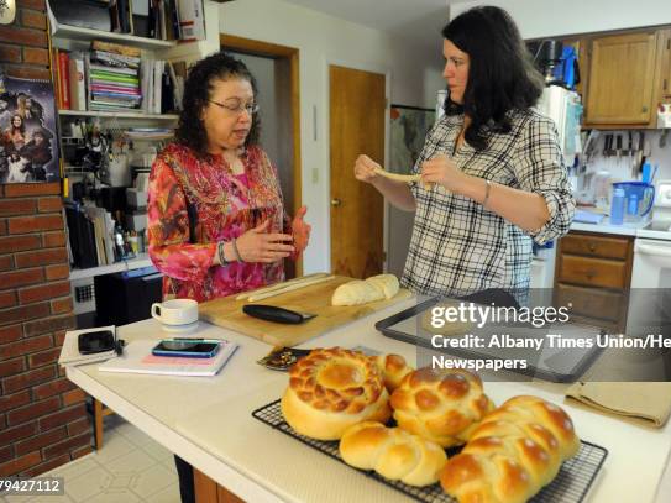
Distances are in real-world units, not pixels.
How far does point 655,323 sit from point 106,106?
2.29 meters

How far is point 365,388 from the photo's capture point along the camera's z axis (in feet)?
2.30

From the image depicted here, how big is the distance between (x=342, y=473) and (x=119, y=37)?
232 cm

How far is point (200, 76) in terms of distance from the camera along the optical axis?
1487 millimetres

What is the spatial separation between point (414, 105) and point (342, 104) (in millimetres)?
1135

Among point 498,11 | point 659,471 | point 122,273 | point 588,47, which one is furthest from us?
point 588,47

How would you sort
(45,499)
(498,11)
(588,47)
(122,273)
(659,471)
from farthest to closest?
(588,47) > (122,273) > (45,499) > (498,11) > (659,471)

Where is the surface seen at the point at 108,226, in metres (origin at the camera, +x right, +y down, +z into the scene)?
(-1.01, -0.11, 2.31)

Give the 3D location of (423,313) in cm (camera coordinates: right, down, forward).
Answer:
(20, 14, 119)

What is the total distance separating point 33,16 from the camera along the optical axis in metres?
1.86

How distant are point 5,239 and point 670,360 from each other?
205cm

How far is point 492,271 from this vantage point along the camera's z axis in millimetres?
1363

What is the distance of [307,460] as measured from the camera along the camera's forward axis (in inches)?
26.5

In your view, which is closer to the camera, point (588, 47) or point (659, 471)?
point (659, 471)

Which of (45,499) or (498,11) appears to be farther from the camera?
(45,499)

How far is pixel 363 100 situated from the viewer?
4327mm

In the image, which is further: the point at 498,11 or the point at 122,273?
the point at 122,273

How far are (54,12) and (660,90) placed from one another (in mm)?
3283

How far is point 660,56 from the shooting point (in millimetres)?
3054

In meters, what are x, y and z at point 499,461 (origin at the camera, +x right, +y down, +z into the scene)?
(0.17, 0.22, 0.54)

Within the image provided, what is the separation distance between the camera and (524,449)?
56cm

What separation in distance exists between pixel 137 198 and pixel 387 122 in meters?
2.73

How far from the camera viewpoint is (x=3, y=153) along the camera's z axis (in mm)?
1820
